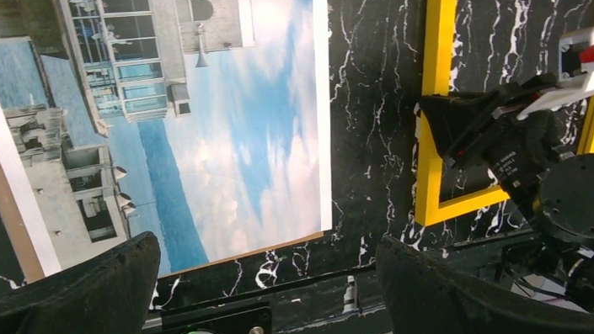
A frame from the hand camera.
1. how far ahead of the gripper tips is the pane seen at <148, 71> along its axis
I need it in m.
Looks like 0.192 m.
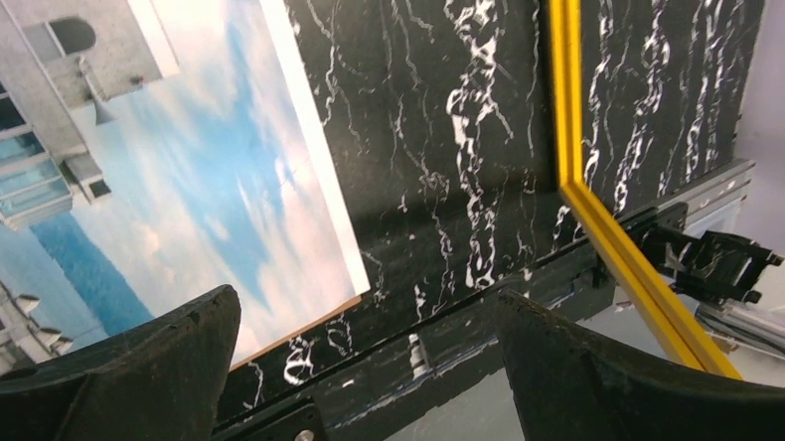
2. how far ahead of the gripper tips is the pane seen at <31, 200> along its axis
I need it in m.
Looks like 0.089 m.
